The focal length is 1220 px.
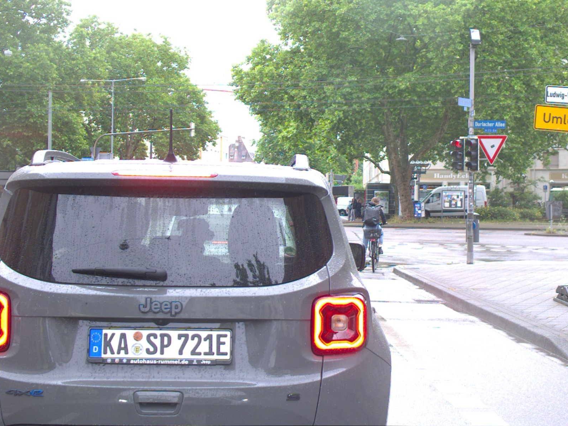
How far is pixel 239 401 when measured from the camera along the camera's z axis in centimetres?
435

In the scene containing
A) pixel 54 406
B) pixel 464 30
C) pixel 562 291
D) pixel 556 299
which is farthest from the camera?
pixel 464 30

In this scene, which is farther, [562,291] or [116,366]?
[562,291]

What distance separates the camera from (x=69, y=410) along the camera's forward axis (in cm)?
434

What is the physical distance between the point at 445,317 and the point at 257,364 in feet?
40.2

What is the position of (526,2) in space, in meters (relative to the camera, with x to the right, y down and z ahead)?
(14.04, -12.12, 70.21)

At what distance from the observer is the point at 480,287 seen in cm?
2041

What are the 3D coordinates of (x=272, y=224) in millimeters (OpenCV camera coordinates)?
(-42, 44, 4507)

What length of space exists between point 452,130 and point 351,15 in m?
11.3

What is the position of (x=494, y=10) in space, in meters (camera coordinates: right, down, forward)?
(12.26, -11.70, 70.65)

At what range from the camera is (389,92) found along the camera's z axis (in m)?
71.6

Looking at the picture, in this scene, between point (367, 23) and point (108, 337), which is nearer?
point (108, 337)

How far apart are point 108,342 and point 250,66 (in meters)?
71.9

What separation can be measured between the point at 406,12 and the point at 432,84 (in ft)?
14.4

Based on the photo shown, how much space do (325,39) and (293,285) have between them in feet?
224

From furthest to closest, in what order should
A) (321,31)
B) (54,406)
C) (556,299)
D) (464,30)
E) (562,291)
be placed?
(321,31)
(464,30)
(562,291)
(556,299)
(54,406)

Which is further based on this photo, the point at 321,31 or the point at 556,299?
the point at 321,31

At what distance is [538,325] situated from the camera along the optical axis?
14126mm

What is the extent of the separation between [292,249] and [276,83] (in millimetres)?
69916

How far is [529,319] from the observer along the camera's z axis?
1487 cm

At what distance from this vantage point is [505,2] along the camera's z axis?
68721 millimetres

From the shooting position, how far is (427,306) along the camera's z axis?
714 inches

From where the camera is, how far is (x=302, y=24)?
74937 mm
